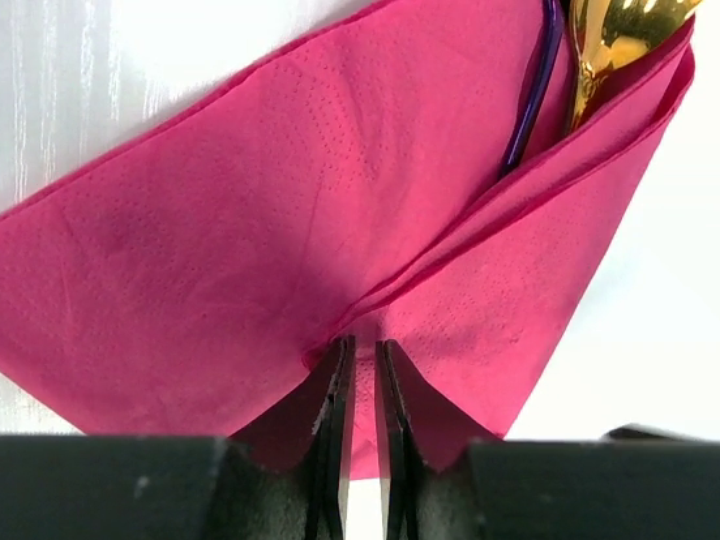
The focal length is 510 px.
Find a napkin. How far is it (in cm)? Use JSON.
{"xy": [172, 283], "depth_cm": 11.5}
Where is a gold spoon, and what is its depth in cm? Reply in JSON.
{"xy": [622, 16], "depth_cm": 12.9}
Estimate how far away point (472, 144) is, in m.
0.138
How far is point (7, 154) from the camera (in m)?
0.088
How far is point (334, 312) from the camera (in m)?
0.141
